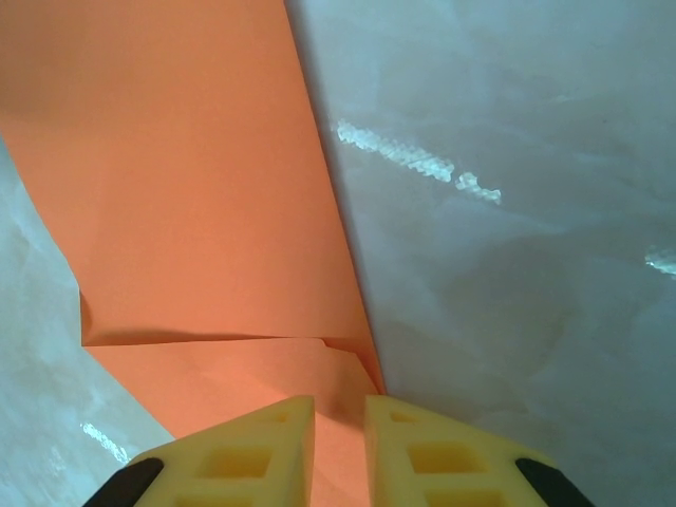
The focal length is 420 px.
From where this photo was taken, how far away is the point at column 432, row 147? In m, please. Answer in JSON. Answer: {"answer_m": 0.078}
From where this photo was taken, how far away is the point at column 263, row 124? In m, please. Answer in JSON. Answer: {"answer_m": 0.089}
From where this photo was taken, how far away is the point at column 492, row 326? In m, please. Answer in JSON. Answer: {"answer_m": 0.080}
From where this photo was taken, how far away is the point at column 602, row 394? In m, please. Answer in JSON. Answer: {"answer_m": 0.074}
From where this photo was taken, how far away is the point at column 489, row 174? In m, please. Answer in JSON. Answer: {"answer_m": 0.075}
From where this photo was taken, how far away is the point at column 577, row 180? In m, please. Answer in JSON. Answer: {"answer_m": 0.069}
